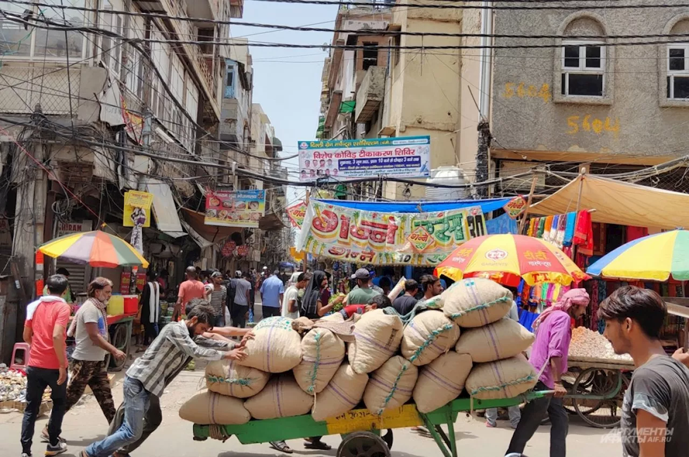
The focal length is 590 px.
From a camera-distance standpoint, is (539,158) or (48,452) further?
(539,158)

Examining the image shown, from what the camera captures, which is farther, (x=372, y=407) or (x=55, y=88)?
(x=55, y=88)

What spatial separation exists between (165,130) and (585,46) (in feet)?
36.9

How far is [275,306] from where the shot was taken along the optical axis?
44.0 feet

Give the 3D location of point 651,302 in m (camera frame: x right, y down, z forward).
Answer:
(1.23, 0.30, 2.35)

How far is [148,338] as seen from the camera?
12883 millimetres

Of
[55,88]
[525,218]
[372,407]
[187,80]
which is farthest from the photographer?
[187,80]

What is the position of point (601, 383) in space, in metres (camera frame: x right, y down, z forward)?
(3.49, 2.10, 7.96)

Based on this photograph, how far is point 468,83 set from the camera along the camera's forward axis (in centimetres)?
1523

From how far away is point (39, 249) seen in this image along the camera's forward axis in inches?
372

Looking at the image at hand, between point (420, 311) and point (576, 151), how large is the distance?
9.15 meters

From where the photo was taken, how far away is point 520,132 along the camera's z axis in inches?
494

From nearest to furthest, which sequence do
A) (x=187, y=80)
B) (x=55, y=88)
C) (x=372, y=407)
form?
(x=372, y=407)
(x=55, y=88)
(x=187, y=80)

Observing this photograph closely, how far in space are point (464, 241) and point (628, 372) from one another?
11.1ft

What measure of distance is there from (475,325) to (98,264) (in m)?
7.04

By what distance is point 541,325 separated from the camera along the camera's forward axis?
17.5 feet

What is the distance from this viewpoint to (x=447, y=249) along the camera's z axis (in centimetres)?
1021

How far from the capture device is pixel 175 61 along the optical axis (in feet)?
63.3

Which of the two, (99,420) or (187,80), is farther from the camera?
(187,80)

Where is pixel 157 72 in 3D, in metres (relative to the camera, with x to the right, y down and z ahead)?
(-5.03, -4.20, 15.82)

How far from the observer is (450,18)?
17.0m

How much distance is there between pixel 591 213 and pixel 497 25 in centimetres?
593

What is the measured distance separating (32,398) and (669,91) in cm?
1304
